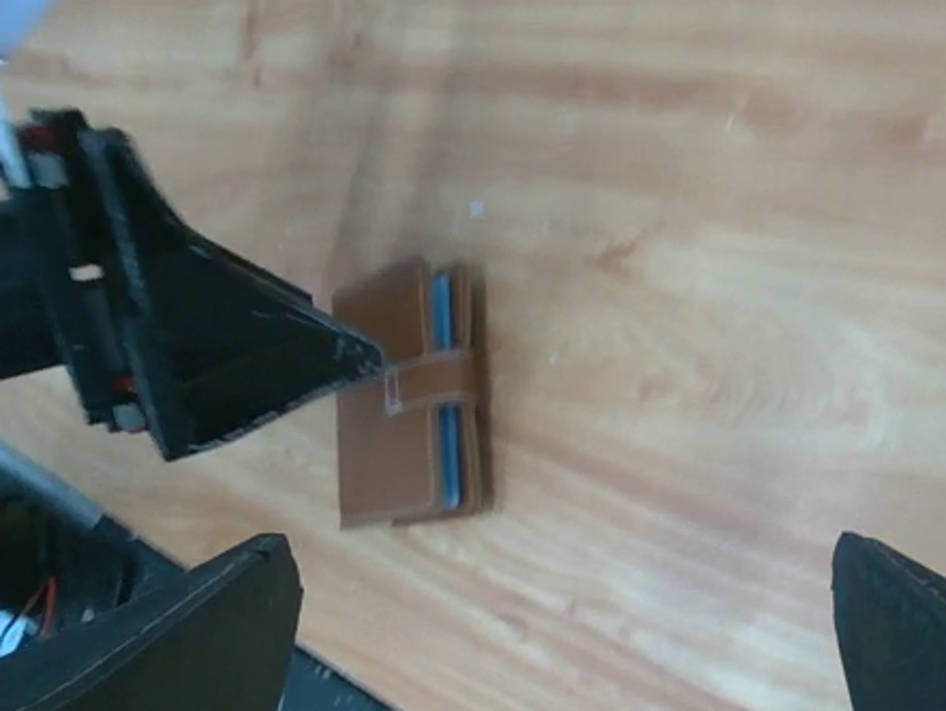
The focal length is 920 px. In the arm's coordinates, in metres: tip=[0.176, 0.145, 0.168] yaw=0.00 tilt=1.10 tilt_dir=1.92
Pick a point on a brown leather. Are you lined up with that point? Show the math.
Brown leather: at (394, 480)
Going straight down, the gripper lands at: (855, 548)
Gap right in the picture ≈ -0.177 m
Gap up in the picture ≈ 0.028 m
Picture right, in the arm's axes = (cos(yaw), sin(yaw)) = (cos(0.00), sin(0.00)) = (1.000, 0.000)
Picture up, in the arm's axes = (-sin(yaw), cos(yaw)) = (0.000, 1.000)
Move = gap right * picture right + gap up * picture up = -0.177 * (1.000, 0.000) + 0.028 * (0.000, 1.000) = (-0.177, 0.028) m
Target = tip + move = (0.176, 0.145) + (-0.177, 0.028) = (-0.001, 0.173) m
Length of the move = sqrt((-0.177)^2 + 0.028^2) = 0.179 m
Lined up (within 0.02 m)? 0.179 >= 0.02, so no
